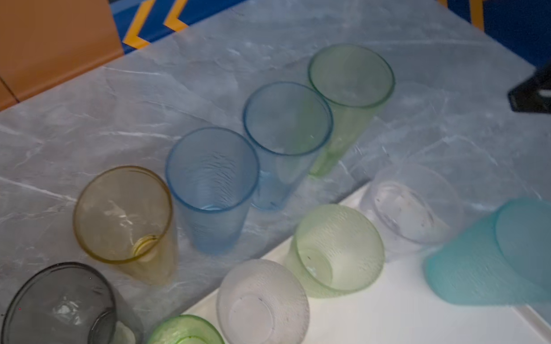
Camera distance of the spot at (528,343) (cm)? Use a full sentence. The spot at (528,343) lies at roughly 37.2 centimetres from the camera.
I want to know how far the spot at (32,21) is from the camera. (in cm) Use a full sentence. The spot at (32,21) lies at roughly 39.8 centimetres from the camera.
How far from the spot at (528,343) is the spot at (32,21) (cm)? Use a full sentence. The real-world distance between the spot at (32,21) and the spot at (528,343) is approximately 72.5 centimetres.
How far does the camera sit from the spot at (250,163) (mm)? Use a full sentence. The camera is separated from the spot at (250,163) by 282 millimetres.
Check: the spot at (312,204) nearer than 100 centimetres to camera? Yes.
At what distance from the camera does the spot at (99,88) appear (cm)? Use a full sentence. The estimated depth of the spot at (99,88) from the camera is 46.3 centimetres.
